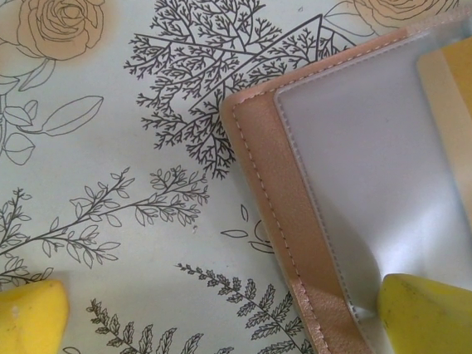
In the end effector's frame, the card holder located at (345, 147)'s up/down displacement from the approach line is 3.8cm up.
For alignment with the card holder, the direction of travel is right.
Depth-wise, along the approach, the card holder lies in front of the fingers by 2.0cm.
